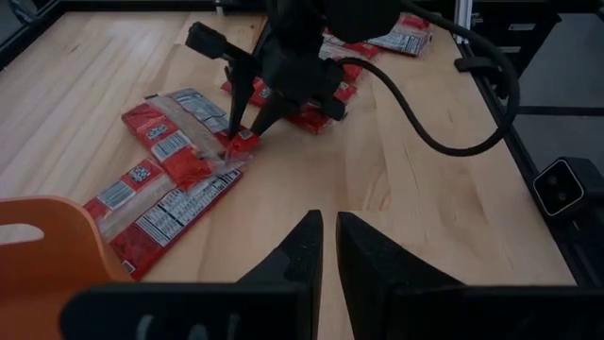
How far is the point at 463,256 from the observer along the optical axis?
0.926 ft

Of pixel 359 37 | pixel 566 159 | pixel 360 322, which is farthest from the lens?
pixel 566 159

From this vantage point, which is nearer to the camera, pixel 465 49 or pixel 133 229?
pixel 133 229

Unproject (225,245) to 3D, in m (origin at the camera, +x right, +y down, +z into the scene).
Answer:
(-0.075, 0.068, 0.290)

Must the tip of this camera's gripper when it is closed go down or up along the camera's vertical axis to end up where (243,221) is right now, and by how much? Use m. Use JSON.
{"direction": "down", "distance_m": 0.029}

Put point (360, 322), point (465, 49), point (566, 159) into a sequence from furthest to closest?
1. point (465, 49)
2. point (566, 159)
3. point (360, 322)

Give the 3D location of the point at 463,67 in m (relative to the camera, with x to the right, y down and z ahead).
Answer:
(0.239, -0.157, 0.453)

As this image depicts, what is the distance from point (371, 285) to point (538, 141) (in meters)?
1.93

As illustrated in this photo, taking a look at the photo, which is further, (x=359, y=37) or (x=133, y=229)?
(x=133, y=229)

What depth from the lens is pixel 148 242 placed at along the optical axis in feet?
0.92

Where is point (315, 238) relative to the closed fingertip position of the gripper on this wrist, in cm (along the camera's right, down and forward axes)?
(-0.7, -0.2, -2.9)

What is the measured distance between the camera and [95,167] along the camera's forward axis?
0.35 metres

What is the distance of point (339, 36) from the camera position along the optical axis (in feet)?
0.79

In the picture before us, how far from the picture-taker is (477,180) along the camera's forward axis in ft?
1.10

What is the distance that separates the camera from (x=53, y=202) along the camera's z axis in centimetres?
18.2

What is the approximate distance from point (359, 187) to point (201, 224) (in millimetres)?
167

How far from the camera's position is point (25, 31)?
1.668 ft

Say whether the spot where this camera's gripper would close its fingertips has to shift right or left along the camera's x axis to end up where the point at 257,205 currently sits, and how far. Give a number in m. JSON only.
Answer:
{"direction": "left", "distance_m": 0.058}

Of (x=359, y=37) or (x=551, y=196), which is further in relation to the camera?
(x=551, y=196)

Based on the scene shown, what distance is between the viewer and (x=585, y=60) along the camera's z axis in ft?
6.59

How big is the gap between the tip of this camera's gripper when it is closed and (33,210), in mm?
194

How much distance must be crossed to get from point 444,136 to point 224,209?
0.27 m

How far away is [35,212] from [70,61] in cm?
40.6

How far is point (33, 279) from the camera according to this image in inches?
9.41

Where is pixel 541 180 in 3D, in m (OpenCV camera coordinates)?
(0.240, 0.008, 0.306)

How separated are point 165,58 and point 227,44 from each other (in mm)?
241

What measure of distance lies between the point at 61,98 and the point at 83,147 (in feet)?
0.39
